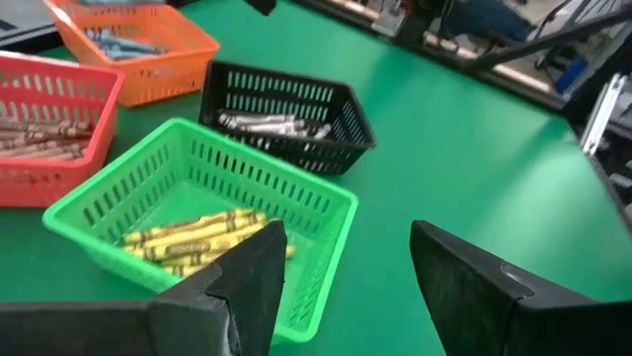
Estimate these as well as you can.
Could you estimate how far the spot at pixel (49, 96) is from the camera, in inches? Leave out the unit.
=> 10.0
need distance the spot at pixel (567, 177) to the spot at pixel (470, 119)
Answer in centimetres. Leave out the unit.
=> 16.7
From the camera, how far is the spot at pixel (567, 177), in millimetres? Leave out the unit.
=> 485
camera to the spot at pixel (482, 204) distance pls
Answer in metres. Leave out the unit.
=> 0.373
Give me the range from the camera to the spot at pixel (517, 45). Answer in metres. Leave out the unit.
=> 0.617
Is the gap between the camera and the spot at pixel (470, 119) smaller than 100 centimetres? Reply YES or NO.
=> YES
